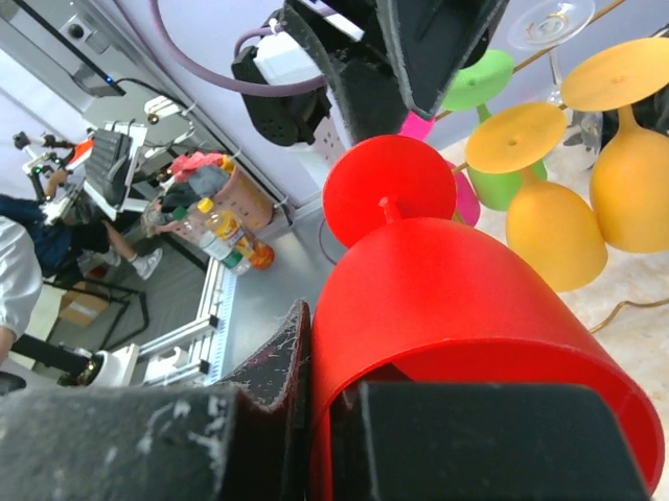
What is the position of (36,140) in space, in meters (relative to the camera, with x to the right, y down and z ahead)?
(-1.871, -0.713, 2.539)

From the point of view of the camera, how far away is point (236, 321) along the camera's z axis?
94.3cm

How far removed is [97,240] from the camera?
2.83 meters

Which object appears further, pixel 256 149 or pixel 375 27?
pixel 256 149

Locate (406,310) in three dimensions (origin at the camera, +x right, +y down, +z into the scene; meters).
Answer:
(0.015, 0.012, 0.088)

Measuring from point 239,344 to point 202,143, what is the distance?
45.8cm

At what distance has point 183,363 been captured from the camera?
3.167 feet

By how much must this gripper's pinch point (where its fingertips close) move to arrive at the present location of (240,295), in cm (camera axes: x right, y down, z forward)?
(-22.3, 8.2, 84.4)

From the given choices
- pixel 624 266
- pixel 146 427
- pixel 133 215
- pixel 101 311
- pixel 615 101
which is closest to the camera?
pixel 146 427

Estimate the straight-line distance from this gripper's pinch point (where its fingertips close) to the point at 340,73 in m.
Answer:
0.16

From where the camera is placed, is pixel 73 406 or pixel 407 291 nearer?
pixel 73 406

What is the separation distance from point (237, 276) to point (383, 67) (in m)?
0.85

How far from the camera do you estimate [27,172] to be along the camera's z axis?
86.08 inches

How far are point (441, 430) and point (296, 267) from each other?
2.974ft

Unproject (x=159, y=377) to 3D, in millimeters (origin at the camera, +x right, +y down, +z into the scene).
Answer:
(-421, 297, 978)

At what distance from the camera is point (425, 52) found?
0.18m

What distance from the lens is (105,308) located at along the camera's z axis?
329.3 centimetres

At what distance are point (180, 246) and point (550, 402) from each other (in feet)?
9.99

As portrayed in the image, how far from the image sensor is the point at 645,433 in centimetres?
9.9

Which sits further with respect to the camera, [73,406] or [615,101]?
[615,101]

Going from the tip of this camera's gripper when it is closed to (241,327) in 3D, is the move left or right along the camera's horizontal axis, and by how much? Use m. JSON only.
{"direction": "left", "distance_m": 0.204}

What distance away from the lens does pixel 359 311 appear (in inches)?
3.78

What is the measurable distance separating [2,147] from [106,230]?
2.455ft

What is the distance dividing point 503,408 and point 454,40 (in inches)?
7.40

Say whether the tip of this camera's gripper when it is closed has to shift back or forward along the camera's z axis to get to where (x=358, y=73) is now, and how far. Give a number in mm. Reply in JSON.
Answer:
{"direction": "forward", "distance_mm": 101}

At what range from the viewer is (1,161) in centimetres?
248.2

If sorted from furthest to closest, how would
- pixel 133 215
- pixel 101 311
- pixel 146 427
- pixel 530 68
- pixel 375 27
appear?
pixel 101 311, pixel 133 215, pixel 530 68, pixel 375 27, pixel 146 427
